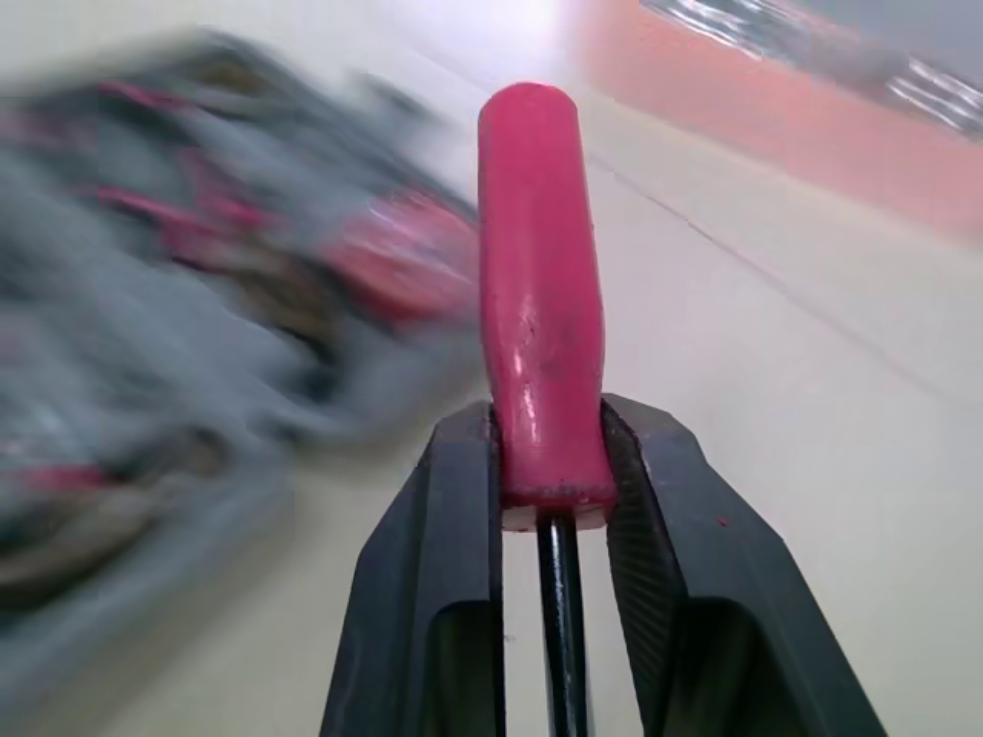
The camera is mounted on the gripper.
Prompt: Does the red screwdriver handle surpass 0.87 centimetres in width? Reply YES or NO.
Response: YES

Prompt: From this vantage point, how far off is the red screwdriver handle in cm? Tell me briefly.
Response: Estimated at 9.8 centimetres.

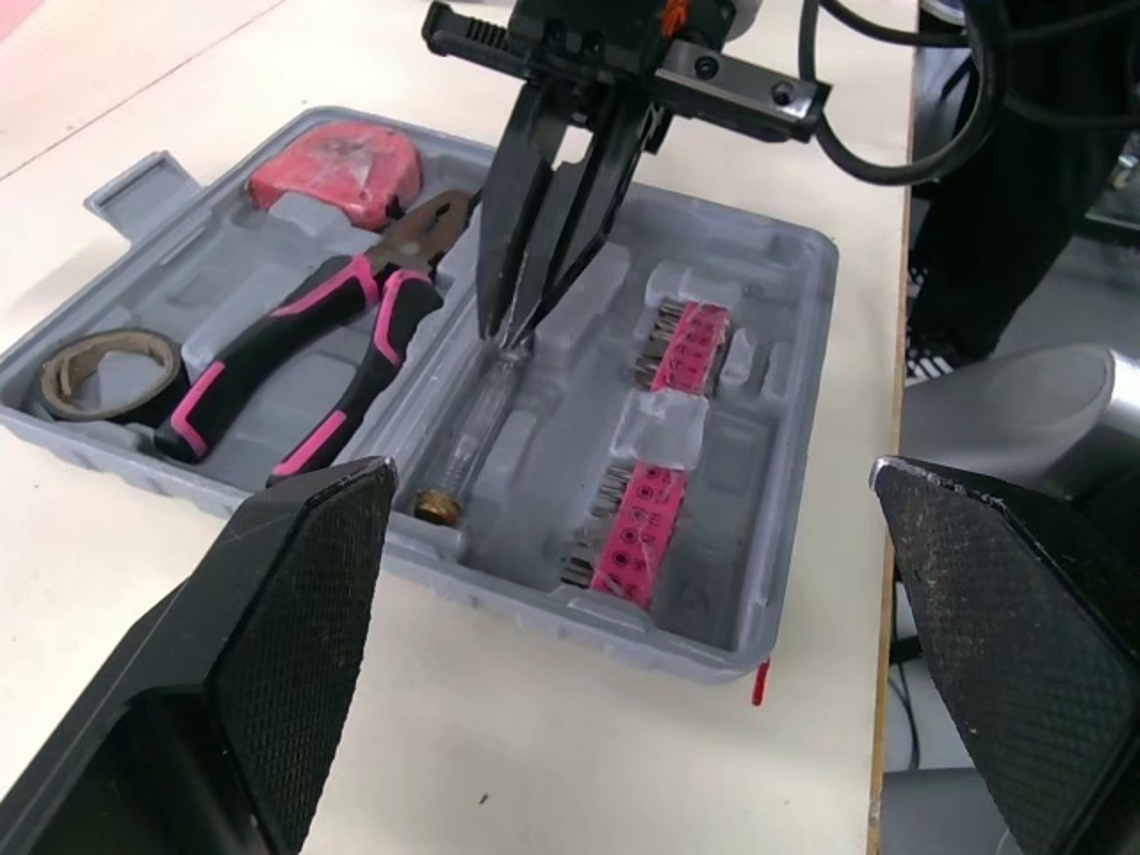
Prompt: From this vantage point, how far off is the pink bit strip at 647,515 in cm? Tell me briefly.
Response: Estimated at 20.7 centimetres.

